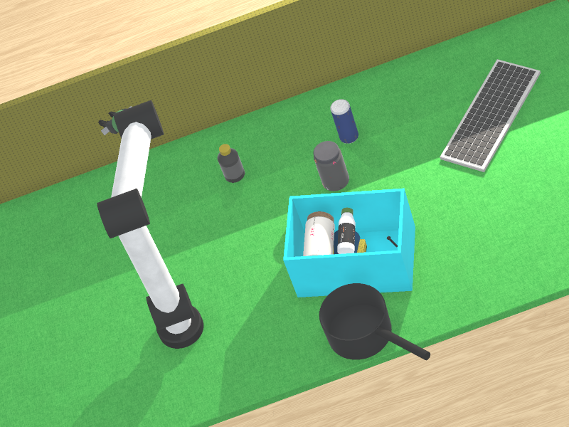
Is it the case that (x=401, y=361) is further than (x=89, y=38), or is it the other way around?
(x=89, y=38)

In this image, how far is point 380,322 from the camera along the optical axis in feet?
15.651

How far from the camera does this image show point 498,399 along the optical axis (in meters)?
5.378

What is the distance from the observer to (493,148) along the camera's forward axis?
5.004 meters

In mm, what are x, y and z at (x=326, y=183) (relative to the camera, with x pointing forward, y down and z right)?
(5033, -79, 111)

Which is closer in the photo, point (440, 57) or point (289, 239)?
point (289, 239)

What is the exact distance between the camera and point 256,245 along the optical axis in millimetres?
5005

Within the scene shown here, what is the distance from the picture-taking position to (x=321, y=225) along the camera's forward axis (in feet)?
15.822

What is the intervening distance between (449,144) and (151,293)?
928 mm

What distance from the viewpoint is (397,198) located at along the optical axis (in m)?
4.815

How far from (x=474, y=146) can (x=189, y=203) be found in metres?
0.788

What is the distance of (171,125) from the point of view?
5241 millimetres

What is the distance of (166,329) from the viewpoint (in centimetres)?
486.7

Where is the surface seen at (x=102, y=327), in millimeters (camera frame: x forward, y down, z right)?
(4960, 298, -478)

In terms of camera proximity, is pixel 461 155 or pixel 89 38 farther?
pixel 89 38

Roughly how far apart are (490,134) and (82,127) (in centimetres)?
110.8

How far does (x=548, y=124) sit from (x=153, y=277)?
116.9 cm
